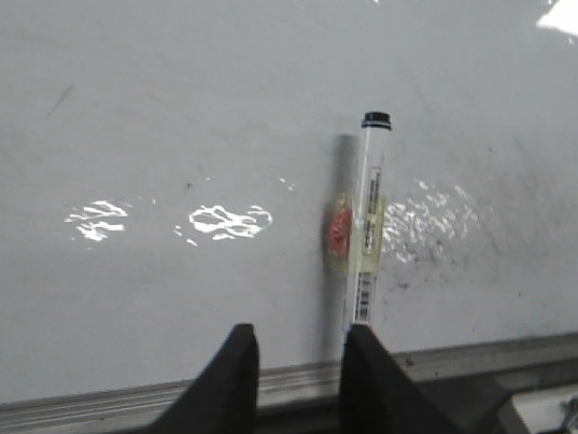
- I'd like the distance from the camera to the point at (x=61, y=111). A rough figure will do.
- 229 millimeters
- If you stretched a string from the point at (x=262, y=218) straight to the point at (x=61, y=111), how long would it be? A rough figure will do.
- 102 millimeters
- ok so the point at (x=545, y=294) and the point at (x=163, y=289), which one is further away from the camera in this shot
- the point at (x=545, y=294)
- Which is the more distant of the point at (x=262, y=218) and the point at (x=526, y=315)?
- the point at (x=526, y=315)
